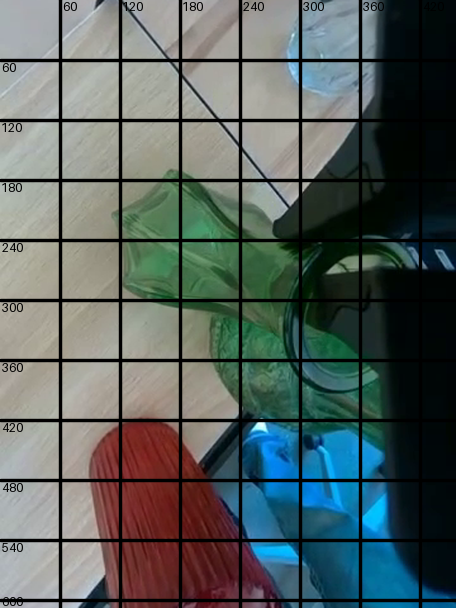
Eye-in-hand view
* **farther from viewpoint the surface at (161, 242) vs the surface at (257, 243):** the surface at (161, 242)
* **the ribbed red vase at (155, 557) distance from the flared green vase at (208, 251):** 10.3 centimetres
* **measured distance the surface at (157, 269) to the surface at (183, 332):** 8.1 centimetres
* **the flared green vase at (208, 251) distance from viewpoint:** 12.7 centimetres
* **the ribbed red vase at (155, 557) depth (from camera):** 13.7 centimetres
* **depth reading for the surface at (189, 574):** 12.6 centimetres
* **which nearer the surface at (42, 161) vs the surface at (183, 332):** the surface at (42, 161)
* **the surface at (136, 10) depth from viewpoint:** 22.5 centimetres
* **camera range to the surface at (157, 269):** 14.6 centimetres
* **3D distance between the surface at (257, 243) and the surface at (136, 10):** 19.6 centimetres
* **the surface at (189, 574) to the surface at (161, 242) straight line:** 10.7 centimetres
